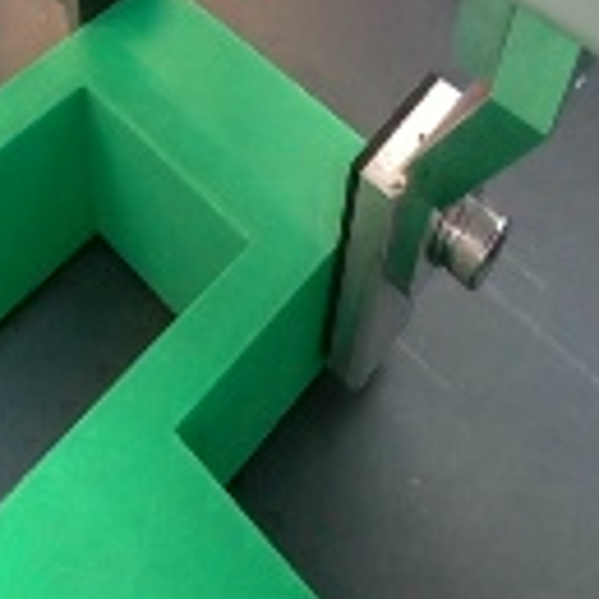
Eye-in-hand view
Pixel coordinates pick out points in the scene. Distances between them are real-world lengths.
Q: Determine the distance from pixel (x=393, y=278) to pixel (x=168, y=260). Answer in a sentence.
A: A straight line from pixel (x=393, y=278) to pixel (x=168, y=260) would be 4.4 centimeters long.
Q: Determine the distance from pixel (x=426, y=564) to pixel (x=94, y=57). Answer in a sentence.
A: A straight line from pixel (x=426, y=564) to pixel (x=94, y=57) would be 9.8 centimeters long.
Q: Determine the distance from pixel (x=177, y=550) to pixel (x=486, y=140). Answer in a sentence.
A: A straight line from pixel (x=177, y=550) to pixel (x=486, y=140) would be 6.0 centimeters long.
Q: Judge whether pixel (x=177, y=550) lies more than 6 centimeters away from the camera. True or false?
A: True.
